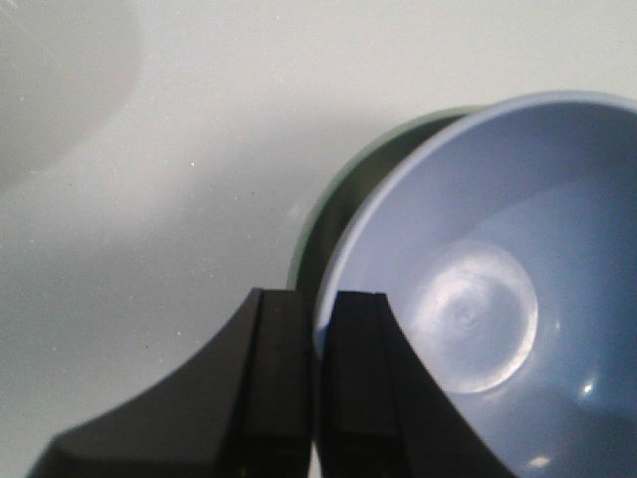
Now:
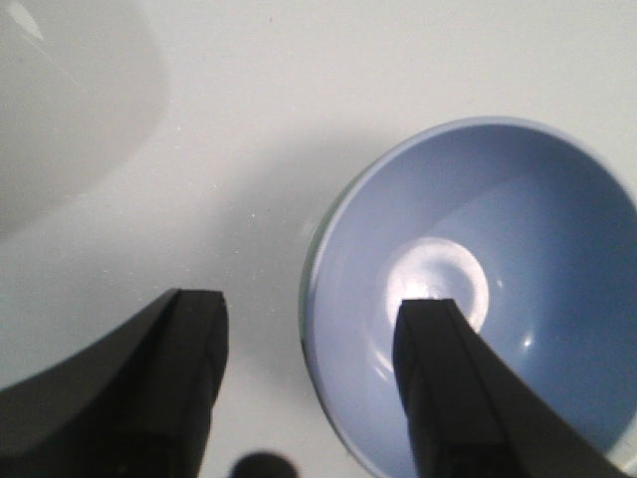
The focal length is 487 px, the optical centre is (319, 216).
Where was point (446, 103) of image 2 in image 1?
[450, 78]
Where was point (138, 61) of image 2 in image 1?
[107, 20]
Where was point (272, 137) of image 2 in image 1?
[257, 112]
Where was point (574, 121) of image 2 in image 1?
hidden
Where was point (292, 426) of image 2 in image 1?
hidden
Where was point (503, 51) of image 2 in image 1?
[514, 22]
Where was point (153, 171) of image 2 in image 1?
[123, 146]
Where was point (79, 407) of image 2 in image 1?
on the gripper
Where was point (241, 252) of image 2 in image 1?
[221, 238]
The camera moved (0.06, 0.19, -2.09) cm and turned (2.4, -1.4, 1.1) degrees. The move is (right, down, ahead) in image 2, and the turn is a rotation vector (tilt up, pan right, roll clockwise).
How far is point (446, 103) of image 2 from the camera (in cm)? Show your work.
In image 1: (450, 78)
Lens distortion: small
Corrected for the turn = (450, 78) rotated by (-2.4, 1.4, -1.1) degrees = (459, 96)
Shift in x = 459 - 446 = 13 px
Pixels from centre = 459 - 319 = 140 px
Depth = (focal length * move right - pixels from centre * move ahead) / shift = (487 * 0.06 - 140 * (-2.09)) / 13 = (29.22 - (-292.6)) / 13 = 321.82 / 13 = 24.8 cm
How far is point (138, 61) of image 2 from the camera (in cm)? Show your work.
In image 1: (107, 20)
Lens distortion: small
Corrected for the turn = (107, 20) rotated by (-2.4, 1.4, -1.1) degrees = (121, 49)
Shift in x = 121 - 138 = -17 px
Pixels from centre = 121 - 319 = -198 px
Depth = (focal length * move right - pixels from centre * move ahead) / shift = (487 * 0.06 - (-198) * (-2.09)) / (-17) = (29.22 - 413.82) / (-17) = -384.6 / (-17) = 22.6 cm
